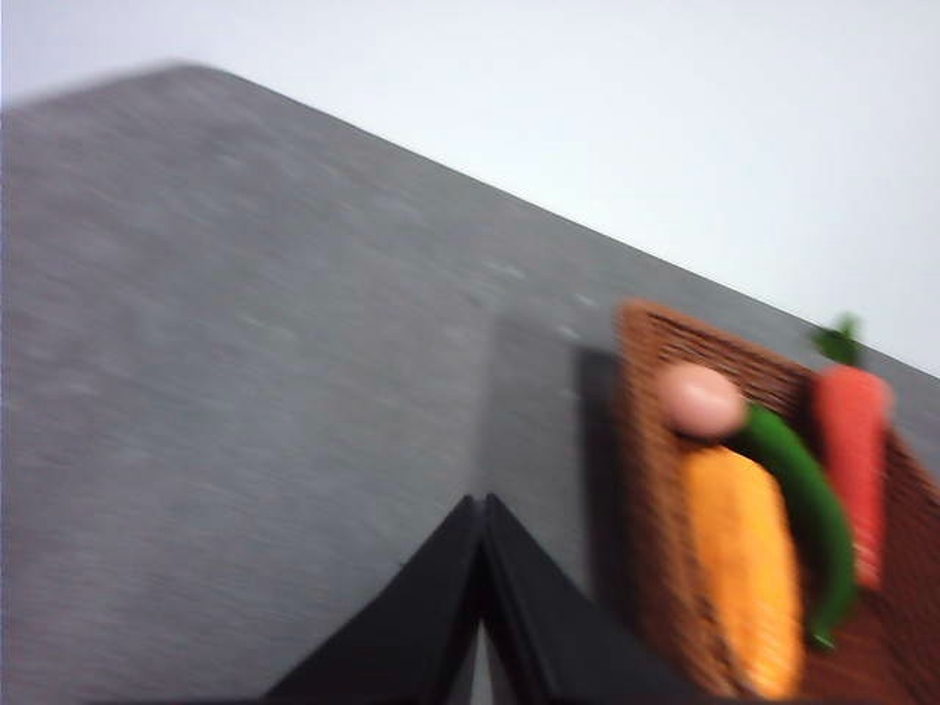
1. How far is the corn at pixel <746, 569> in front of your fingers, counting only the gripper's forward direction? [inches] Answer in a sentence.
Moving straight along its axis, the tool tip reaches the level of the corn at pixel <746, 569> after 4.4 in.
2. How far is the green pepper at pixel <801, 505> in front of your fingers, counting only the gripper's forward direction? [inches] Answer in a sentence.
Moving straight along its axis, the tool tip reaches the level of the green pepper at pixel <801, 505> after 8.2 in.
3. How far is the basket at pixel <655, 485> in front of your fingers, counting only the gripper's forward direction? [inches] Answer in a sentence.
Moving straight along its axis, the tool tip reaches the level of the basket at pixel <655, 485> after 5.4 in.
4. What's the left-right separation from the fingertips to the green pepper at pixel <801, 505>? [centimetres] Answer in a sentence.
To line the gripper up with the green pepper at pixel <801, 505>, it needs to move 17.4 cm right.
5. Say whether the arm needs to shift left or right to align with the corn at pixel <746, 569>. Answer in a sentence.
Relative to the gripper, the corn at pixel <746, 569> is on the right.
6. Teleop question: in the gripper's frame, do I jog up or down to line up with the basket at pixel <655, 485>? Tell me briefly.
The gripper should go down.
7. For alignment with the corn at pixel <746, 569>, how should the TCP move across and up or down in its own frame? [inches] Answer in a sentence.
It's 4.1 in right and 4.0 in down in the gripper's frame.
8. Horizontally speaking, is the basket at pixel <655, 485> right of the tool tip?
Yes.
